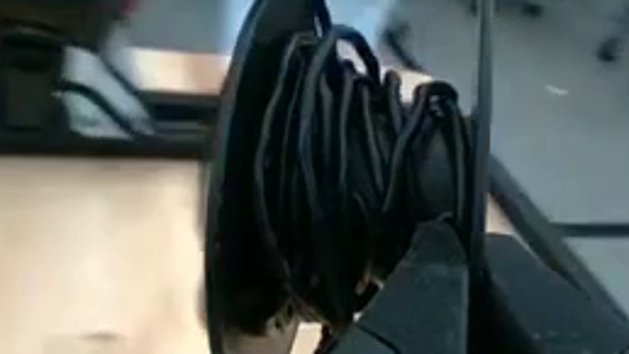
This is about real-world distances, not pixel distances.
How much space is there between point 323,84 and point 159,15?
242.6 centimetres

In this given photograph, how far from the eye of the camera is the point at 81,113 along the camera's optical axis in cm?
58.4

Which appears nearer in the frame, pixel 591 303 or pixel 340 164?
pixel 591 303

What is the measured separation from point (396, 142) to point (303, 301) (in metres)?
0.028

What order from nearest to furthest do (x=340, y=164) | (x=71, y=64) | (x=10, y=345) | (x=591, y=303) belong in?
(x=591, y=303) < (x=340, y=164) < (x=10, y=345) < (x=71, y=64)

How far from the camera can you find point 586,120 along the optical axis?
2.737 meters

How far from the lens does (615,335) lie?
0.072 m

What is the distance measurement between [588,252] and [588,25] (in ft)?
6.508

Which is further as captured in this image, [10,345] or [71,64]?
[71,64]

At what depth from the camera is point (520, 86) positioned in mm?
2852

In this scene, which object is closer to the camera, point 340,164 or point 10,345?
point 340,164

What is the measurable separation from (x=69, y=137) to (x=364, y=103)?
1.565 ft

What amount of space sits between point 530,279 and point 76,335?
1.296 feet

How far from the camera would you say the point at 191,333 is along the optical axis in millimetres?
462

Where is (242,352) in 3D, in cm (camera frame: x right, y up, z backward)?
(-1.1, -2.7, -12.5)

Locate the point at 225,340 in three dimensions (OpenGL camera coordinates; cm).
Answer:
(-1.3, -2.4, -12.1)

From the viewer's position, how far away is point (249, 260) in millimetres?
124

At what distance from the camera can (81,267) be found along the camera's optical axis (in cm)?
48.9

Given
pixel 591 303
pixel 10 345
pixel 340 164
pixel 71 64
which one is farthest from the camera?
pixel 71 64

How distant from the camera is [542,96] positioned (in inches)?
111.41

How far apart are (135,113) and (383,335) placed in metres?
0.534

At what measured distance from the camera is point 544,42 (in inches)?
131.02

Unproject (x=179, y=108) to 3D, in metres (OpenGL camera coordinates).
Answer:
(-0.105, 0.055, -0.634)
